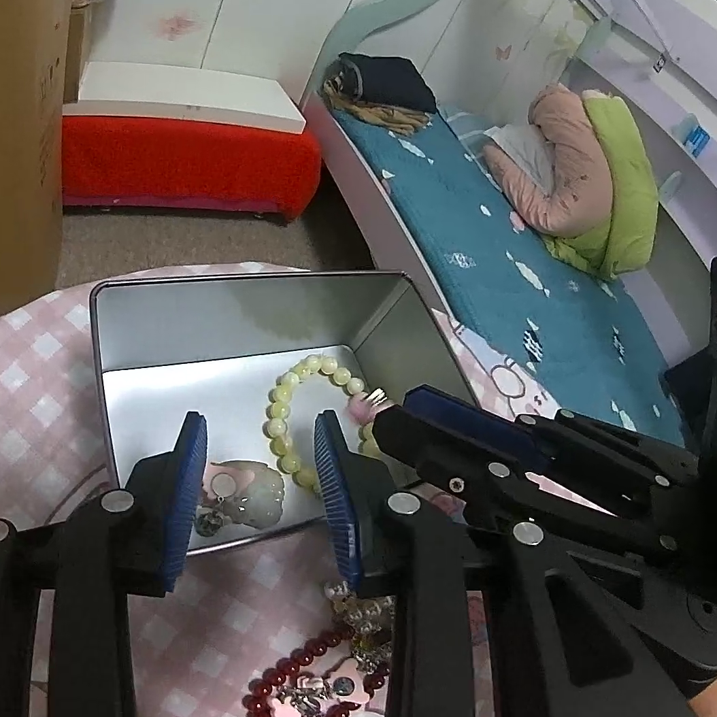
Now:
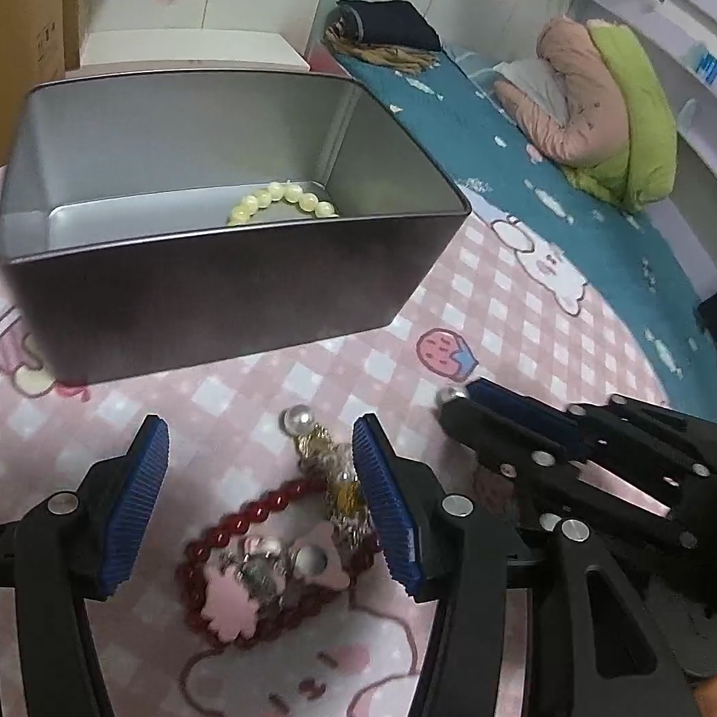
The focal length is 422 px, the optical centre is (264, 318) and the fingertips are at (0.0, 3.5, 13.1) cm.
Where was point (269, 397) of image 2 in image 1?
[311, 569]
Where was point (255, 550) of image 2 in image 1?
[305, 686]
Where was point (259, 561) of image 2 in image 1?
[308, 693]
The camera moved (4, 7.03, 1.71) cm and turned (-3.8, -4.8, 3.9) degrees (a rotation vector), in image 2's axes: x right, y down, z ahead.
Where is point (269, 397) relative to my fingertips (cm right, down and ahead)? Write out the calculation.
Match in image 1: (311, 569)
Lens distortion: too large to triangulate
Depth by eye ≈ 15.1 cm
Right of the camera = (x - centre x) · depth / focal length = (269 - 264) · 15.1 / 422 = 0.2 cm
Down from the camera = (y - centre y) · depth / focal length = (397 - 318) · 15.1 / 422 = 2.8 cm
From the fingertips = (right, down, depth) - fingertips = (0.2, 2.8, 15.1) - (0.0, 3.5, 13.1) = (0.2, -0.7, 2.0) cm
Between the fingers? no
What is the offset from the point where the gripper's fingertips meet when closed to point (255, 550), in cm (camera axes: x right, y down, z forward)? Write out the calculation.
Match in image 1: (305, 686)
Lens distortion: too large to triangulate
Depth by eye ≈ 11.4 cm
Right of the camera ≈ -0.3 cm
Down from the camera ≈ 7.0 cm
From the fingertips = (right, down, depth) - fingertips = (-0.3, 7.0, 11.4) - (0.0, 3.5, 13.1) = (-0.3, 3.5, -1.7) cm
Between the fingers? no
